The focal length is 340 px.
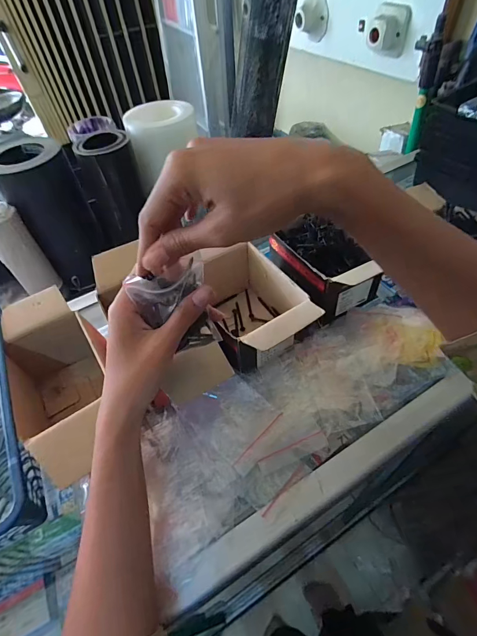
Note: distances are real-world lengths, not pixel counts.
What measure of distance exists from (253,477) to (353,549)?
1.186 metres

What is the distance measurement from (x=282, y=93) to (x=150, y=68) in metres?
1.191

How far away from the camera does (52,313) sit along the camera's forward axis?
1.223 ft

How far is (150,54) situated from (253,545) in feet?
8.005

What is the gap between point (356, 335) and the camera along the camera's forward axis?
0.388 metres

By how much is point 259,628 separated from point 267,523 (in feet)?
3.677

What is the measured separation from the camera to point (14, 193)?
41.89 inches

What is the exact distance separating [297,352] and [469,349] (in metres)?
0.188

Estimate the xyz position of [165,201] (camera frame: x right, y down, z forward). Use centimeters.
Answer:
(-4.1, -6.6, 19.3)

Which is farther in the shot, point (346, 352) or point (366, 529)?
point (366, 529)

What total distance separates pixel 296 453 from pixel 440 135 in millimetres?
503

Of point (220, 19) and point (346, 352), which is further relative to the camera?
point (220, 19)

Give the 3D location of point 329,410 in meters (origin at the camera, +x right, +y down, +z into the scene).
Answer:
(0.091, 0.092, 0.338)

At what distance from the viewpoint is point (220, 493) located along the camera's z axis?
305 mm

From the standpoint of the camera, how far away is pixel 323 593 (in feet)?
3.667

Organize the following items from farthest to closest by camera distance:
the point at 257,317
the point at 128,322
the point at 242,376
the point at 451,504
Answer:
the point at 451,504, the point at 257,317, the point at 242,376, the point at 128,322

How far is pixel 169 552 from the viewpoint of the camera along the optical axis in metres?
0.280

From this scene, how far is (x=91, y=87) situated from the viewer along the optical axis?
6.371ft

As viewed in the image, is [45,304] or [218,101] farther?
[218,101]

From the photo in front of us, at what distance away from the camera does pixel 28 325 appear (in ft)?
1.197

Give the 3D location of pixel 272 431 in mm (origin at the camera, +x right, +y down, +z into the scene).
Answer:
(33, 111, 331)

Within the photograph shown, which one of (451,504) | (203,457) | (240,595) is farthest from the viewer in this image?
(451,504)

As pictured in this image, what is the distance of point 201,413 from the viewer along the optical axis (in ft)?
1.128
